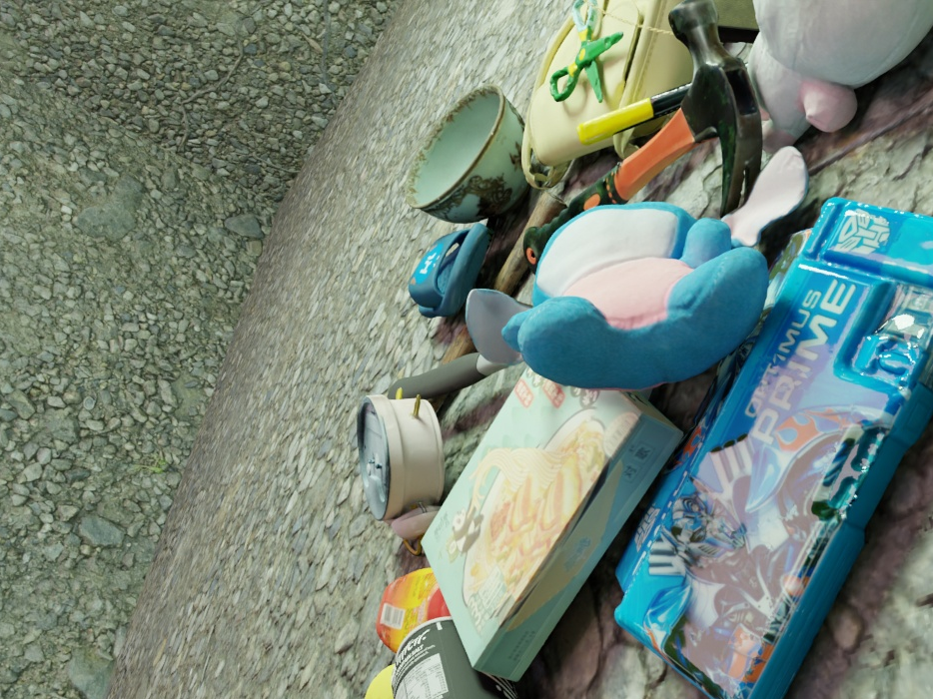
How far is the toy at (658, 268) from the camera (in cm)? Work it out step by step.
Edge pixels: (467, 305), (803, 199)
Actual span: about 20.3 cm
Apparent span = sqrt((803 - 467)^2 + (305 - 199)^2) = 352 px
Focal length: about 920 px
Depth = focal length * actual span / apparent span = 920 * 20.3 / 352 = 53.1 cm
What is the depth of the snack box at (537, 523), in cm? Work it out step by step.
Edge pixels: (646, 400), (469, 662)
Actual span: about 21.1 cm
Apparent span = sqrt((646 - 469)^2 + (662 - 400)^2) = 316 px
Depth = focal length * actual span / apparent span = 920 * 21.1 / 316 = 61.4 cm
